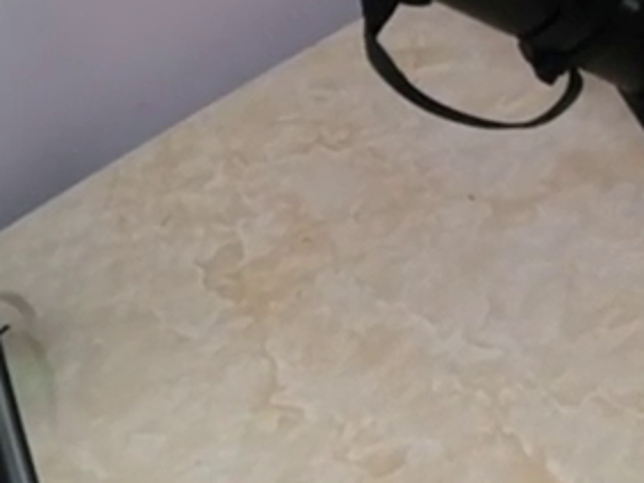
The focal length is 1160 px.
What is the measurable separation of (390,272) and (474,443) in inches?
5.09

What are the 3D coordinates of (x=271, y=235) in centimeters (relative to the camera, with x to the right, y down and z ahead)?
(-2.7, -0.3, 62.9)

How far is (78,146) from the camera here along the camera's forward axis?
0.821 m

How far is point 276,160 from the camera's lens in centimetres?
69.3

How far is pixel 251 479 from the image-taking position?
488 mm

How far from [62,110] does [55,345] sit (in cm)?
22.8

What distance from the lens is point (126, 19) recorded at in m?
0.793

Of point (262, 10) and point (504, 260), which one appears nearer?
point (504, 260)

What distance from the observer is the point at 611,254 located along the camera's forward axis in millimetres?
504

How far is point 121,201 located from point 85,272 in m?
0.068

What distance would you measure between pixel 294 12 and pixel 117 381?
0.357 metres

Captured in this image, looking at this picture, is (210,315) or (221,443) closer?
(221,443)

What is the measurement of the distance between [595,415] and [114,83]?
0.484 m

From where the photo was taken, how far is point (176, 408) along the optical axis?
0.546m

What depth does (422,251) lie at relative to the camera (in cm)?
56.2

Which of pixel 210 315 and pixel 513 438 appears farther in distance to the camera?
pixel 210 315

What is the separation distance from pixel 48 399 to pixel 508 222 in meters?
0.252

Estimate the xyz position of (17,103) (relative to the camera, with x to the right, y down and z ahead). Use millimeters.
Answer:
(-210, -94, 790)

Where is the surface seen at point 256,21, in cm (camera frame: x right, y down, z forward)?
(-4.8, -15.7, 82.8)

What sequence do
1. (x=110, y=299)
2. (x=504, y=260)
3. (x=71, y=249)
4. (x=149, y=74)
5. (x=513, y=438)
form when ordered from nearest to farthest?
(x=513, y=438), (x=504, y=260), (x=110, y=299), (x=71, y=249), (x=149, y=74)

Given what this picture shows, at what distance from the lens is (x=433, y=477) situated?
44.6 cm

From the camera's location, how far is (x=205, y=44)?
82.3 centimetres

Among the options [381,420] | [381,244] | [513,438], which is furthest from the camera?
[381,244]
